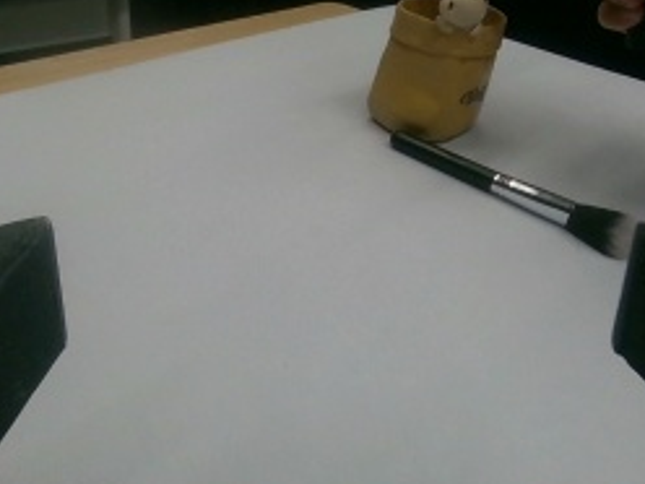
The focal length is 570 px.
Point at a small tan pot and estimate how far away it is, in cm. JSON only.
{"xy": [427, 89], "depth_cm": 35.7}
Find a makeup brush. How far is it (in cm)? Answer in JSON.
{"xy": [599, 227], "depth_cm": 29.3}
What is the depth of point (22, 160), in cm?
31.8
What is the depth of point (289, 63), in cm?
48.0
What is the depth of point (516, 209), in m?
0.325
